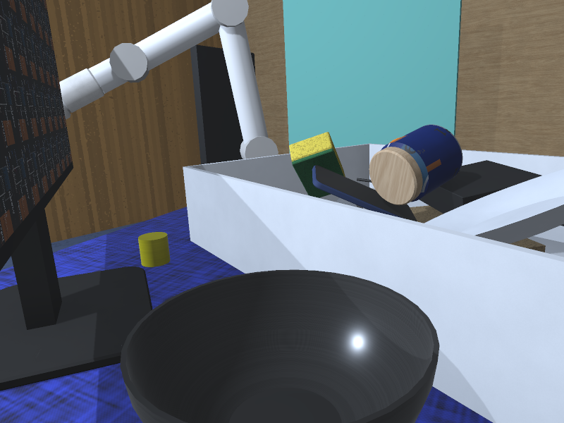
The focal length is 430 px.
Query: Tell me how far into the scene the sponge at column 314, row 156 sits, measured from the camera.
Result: Roughly 0.581 metres
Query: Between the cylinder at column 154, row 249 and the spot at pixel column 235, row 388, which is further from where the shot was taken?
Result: The cylinder at column 154, row 249
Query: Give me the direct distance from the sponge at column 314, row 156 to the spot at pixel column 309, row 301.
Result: Roughly 0.274 metres
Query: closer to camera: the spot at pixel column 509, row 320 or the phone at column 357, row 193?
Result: The spot at pixel column 509, row 320
